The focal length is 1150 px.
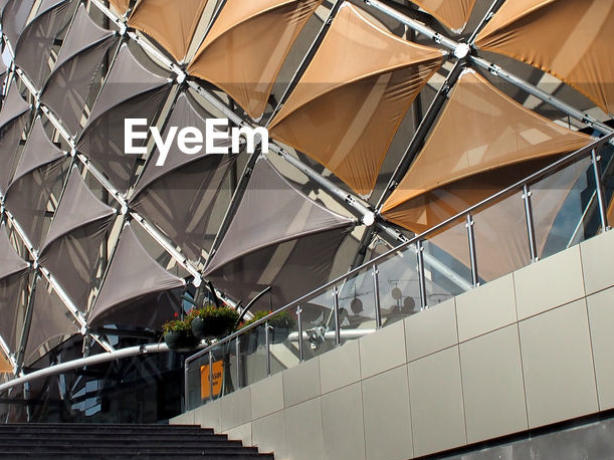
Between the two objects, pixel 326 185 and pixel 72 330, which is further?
pixel 72 330

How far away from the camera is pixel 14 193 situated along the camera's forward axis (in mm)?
30301

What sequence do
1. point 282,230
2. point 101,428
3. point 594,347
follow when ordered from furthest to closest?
1. point 282,230
2. point 101,428
3. point 594,347

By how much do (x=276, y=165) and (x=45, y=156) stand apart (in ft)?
30.1

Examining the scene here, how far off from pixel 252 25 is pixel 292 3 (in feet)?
3.48

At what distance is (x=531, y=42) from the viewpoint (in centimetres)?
1718

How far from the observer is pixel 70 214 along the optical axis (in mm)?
26995

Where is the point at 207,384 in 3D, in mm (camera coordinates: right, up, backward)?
(-1618, -2489, -18894)

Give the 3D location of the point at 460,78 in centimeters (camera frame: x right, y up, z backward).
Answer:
(247, 243, -1842)

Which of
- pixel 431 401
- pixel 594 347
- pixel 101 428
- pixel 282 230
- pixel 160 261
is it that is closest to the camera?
pixel 594 347

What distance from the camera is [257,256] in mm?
21520

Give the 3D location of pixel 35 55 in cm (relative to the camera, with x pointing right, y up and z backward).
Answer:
(-750, 481, -3134)

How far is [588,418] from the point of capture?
1069 cm

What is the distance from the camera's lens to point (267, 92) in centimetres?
2185

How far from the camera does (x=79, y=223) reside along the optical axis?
2644cm

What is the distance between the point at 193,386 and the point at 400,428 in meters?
6.97

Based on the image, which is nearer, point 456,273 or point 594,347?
point 594,347

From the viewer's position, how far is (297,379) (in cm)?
1576

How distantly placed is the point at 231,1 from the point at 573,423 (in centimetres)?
1418

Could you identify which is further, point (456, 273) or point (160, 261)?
point (160, 261)

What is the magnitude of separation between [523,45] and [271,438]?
6.88 metres

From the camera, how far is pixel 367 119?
64.0 ft

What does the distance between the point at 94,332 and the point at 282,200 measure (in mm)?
7297
